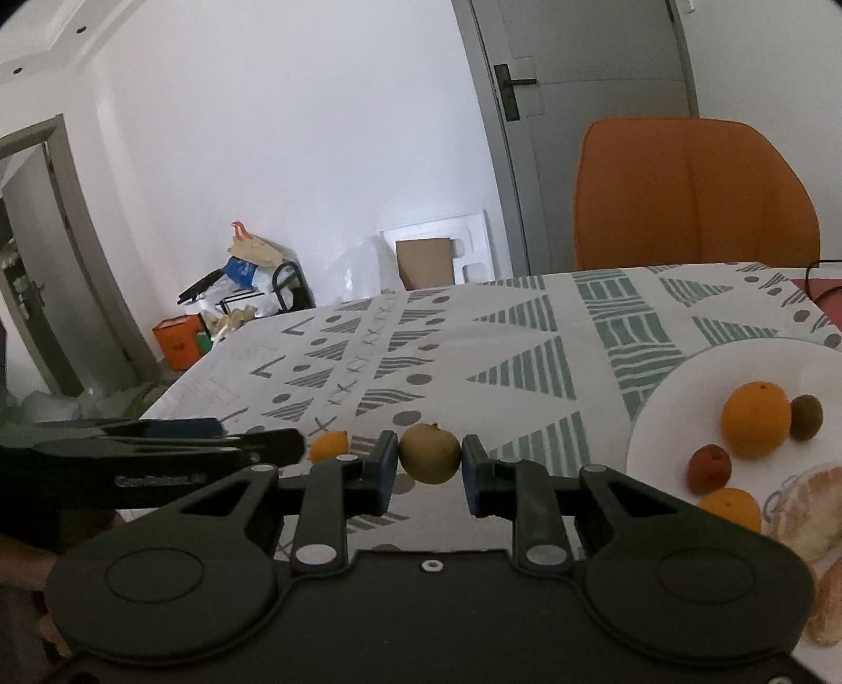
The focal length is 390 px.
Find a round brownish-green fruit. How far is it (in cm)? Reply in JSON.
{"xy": [431, 454], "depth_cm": 12.4}
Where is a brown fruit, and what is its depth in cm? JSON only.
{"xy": [709, 469], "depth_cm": 14.2}
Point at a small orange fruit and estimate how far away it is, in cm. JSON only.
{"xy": [755, 421], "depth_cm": 14.2}
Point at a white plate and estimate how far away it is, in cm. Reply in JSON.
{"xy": [679, 419], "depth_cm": 16.6}
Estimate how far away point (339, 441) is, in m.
0.24
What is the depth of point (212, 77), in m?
1.35
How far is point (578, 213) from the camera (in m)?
0.52
